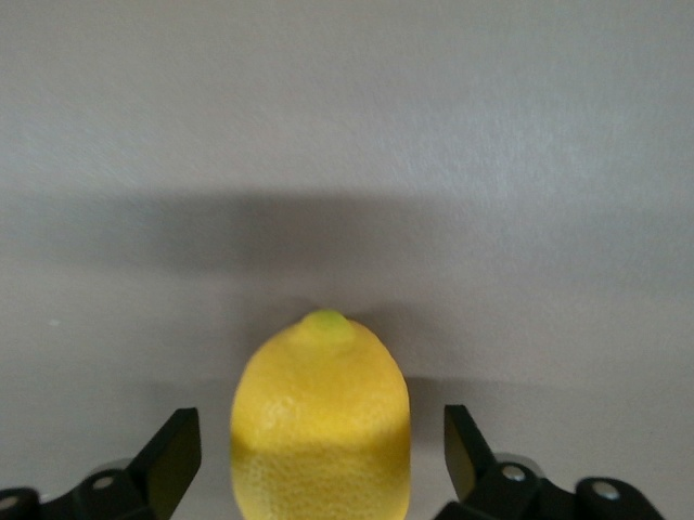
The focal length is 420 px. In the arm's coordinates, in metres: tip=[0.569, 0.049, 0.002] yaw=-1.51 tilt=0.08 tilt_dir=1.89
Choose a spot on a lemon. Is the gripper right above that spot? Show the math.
Lemon: at (321, 406)
Going straight down, the gripper lands at: (322, 414)
Gap right in the picture ≈ 0.005 m
Gap up in the picture ≈ 0.023 m
Picture right, in the arm's axes = (cos(yaw), sin(yaw)) = (cos(-1.51), sin(-1.51)) = (0.061, -0.998)
Picture up, in the arm's axes = (-sin(yaw), cos(yaw)) = (0.998, 0.061)
Move = gap right × picture right + gap up × picture up = 0.005 × (0.061, -0.998) + 0.023 × (0.998, 0.061) = (0.023, -0.004) m
New position = tip + move = (0.569, 0.049) + (0.023, -0.004) = (0.592, 0.045) m
Length of the move = √(0.023² + (-0.004)²) = 0.023 m
Lined up (within 0.02 m)? 0.023 ≥ 0.02, so no
